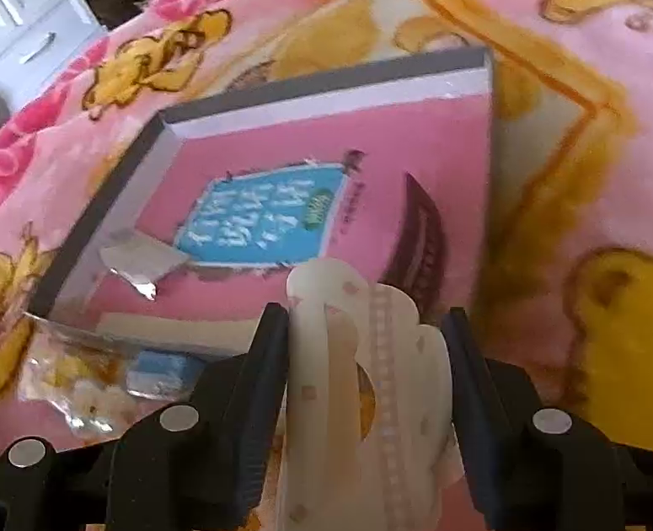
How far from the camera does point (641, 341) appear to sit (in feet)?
0.636

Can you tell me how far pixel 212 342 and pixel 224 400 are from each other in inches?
8.30

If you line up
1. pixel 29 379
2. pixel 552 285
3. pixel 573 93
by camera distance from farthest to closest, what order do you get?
pixel 29 379, pixel 573 93, pixel 552 285

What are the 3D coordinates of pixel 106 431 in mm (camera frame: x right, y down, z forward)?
(-122, 95, 259)

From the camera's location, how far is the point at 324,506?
103 mm

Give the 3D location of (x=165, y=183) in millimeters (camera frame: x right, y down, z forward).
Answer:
(-143, -69, 437)

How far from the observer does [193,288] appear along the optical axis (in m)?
0.333

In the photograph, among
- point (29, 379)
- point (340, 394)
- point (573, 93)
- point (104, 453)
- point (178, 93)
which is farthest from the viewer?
point (178, 93)

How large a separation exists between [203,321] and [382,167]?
15.1 cm

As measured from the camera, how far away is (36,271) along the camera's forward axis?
0.439 meters

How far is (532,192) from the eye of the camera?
273 mm

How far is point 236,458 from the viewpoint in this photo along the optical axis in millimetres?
80

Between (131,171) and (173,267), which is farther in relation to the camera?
(131,171)

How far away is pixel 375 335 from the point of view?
119 millimetres

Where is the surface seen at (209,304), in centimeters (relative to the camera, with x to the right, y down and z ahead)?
(-7.3, 2.5, 31.8)

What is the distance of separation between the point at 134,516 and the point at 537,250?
23.4cm

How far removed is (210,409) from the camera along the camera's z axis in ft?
0.296

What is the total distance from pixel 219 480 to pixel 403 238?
0.615ft

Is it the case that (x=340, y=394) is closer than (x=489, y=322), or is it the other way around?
(x=340, y=394)

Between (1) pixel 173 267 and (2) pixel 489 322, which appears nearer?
(2) pixel 489 322

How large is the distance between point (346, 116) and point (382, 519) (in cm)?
32.9

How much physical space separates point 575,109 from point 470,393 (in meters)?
0.269

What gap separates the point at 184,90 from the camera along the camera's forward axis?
547 millimetres
